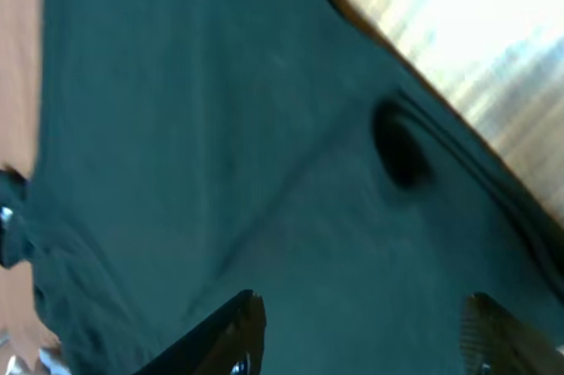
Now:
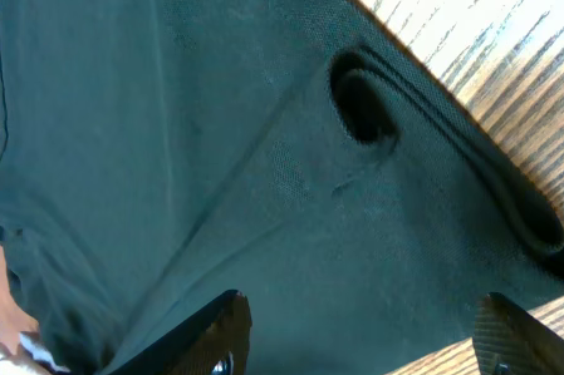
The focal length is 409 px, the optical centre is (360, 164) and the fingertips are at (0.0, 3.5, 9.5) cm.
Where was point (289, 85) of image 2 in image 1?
[327, 128]
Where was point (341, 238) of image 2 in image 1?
[370, 275]
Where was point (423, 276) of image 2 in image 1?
[451, 311]
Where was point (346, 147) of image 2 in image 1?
[382, 188]
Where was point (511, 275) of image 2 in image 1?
[540, 315]
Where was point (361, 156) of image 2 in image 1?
[396, 197]
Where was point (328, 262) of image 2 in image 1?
[357, 297]
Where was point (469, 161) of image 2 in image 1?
[503, 207]
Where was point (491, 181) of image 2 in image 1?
[522, 228]
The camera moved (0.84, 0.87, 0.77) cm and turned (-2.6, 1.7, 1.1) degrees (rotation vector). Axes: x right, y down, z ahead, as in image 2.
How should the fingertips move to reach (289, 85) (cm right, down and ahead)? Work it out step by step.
In image 1: (327, 128)
Lens distortion: small
With the camera's turn undone = (327, 128) rotated by (2.6, -1.7, -1.1) degrees = (314, 110)
Disparity in x = 314 - 289 = 25 px
Pixels from centre = 314 - 360 = -46 px
Depth = (focal length × move right - pixels from centre × move ahead) / disparity = (409 × 0.84 - (-46) × 0.77) / 25 = (343.56 - (-35.42)) / 25 = 378.98 / 25 = 15.2 cm
Right of the camera = (x - centre x) × depth / focal length = (289 - 360) × 15.2 / 409 = -2.6 cm
Down from the camera = (y - centre y) × depth / focal length = (85 - 164) × 15.2 / 409 = -2.9 cm
Offset = (right, down, depth) - fingertips = (-2.6, -2.9, 15.2) - (0.0, 3.5, 9.5) = (-2.6, -6.4, 5.7) cm
Would the fingertips close on that exact spot? no
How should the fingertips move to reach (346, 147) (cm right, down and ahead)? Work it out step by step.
In image 1: (382, 188)
Lens distortion: small
With the camera's turn undone = (382, 188) rotated by (2.6, -1.7, -1.1) degrees = (370, 169)
Disparity in x = 370 - 346 = 24 px
Pixels from centre = 370 - 360 = 10 px
Depth = (focal length × move right - pixels from centre × move ahead) / disparity = (409 × 0.84 - 10 × 0.77) / 24 = (343.56 - 7.7) / 24 = 335.86 / 24 = 14.0 cm
Right of the camera = (x - centre x) × depth / focal length = (346 - 360) × 14.0 / 409 = -0.5 cm
Down from the camera = (y - centre y) × depth / focal length = (147 - 164) × 14.0 / 409 = -0.6 cm
Offset = (right, down, depth) - fingertips = (-0.5, -0.6, 14.0) - (0.0, 3.5, 9.5) = (-0.5, -4.1, 4.5) cm
Would the fingertips close on that exact spot? no
